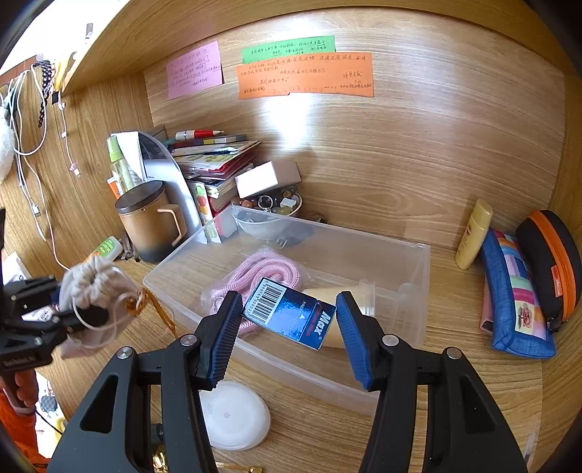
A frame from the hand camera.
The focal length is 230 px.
[request] Moving the yellow bottle horizontally to reach the white round case located at x=232, y=414: right or left?
[reply] Left.
[request] hey, quick one: if someone slid the yellow bottle over to the white round case located at x=232, y=414, would it be getting closer to the camera or farther from it?
[reply] Closer.
[request] To end up at the white round case located at x=232, y=414, should the bin located at x=363, y=236 be nudged left or right?
[reply] Left.
[request] What depth direction, closer to the camera or farther from it, takes the yellow bottle to the blue Max box located at x=291, y=316?
[reply] Closer.
